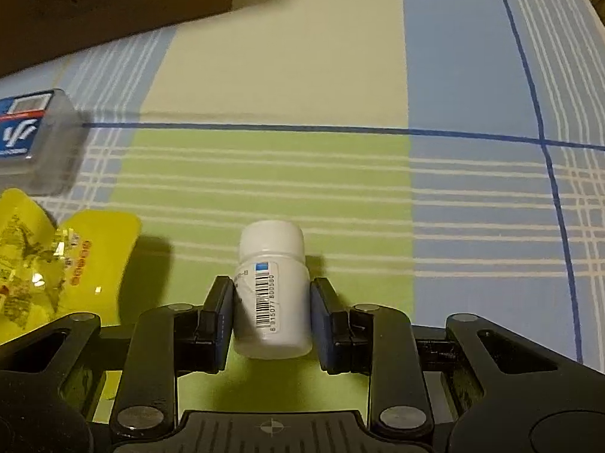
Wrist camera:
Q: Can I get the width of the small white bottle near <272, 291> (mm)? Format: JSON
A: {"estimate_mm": 23}
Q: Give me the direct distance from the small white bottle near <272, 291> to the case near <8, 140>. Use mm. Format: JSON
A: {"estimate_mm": 170}
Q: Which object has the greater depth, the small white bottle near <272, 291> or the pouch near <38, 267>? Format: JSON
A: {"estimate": "pouch"}
